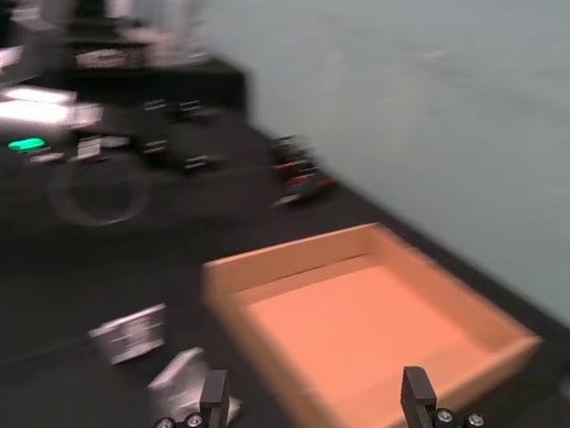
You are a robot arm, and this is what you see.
Question: What depth would a depth sensor at the camera report for pixel (340, 393) (inches)?
Answer: 12.7 inches.

Question: How much more distant than pixel (447, 287) is pixel (344, 34) (inches)?
Answer: 23.9 inches.

Question: Distance between the box near (372, 328) and pixel (189, 283) please
In inches, please.
Answer: 7.0 inches.

Question: Does the box near (372, 328) sit beyond the 8 inches mark from the camera? Return a boolean.
Answer: True

Question: How far off is pixel (344, 34) from pixel (176, 64) (inches)?
Answer: 22.1 inches.

Question: distance camera pixel (293, 307)
In inches, please.
Answer: 15.9 inches.

